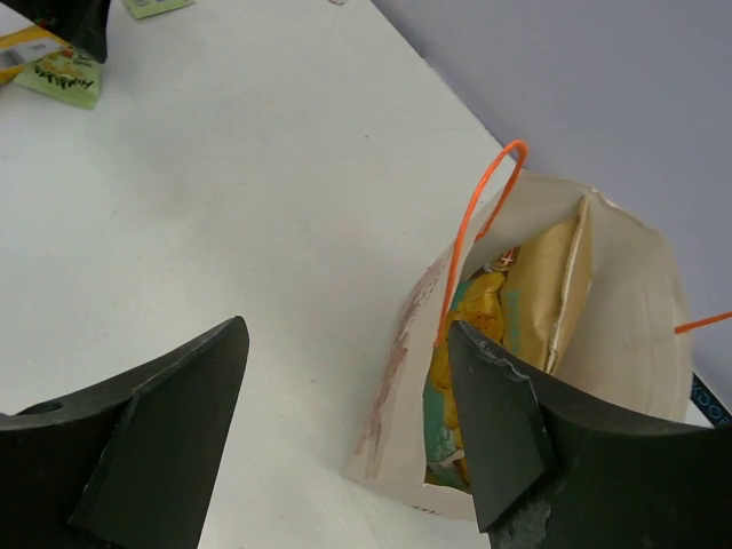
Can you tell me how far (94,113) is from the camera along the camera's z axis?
0.556 metres

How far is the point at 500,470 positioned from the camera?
0.095m

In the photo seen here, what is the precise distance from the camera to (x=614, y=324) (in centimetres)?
33.1

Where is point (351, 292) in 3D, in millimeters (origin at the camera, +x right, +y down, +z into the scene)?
(-17, 13, 529)

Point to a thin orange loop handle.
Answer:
(461, 237)

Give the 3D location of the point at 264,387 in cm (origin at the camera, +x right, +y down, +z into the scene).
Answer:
(-10.7, 11.2, 47.2)

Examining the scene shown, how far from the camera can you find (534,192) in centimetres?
31.2

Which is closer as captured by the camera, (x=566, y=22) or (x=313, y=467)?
(x=313, y=467)

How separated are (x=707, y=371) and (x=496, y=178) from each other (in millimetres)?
370

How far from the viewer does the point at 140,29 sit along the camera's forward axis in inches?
24.37

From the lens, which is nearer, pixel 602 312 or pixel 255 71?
pixel 602 312

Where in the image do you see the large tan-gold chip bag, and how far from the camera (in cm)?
(557, 269), 30.3 cm

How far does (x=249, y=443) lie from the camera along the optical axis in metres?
0.449

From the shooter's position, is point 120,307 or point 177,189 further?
point 177,189

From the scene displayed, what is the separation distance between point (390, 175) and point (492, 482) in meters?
0.535

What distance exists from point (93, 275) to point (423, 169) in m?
0.425

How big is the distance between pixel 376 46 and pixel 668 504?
0.750 metres

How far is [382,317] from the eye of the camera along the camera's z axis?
524mm

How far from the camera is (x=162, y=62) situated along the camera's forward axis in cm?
60.5
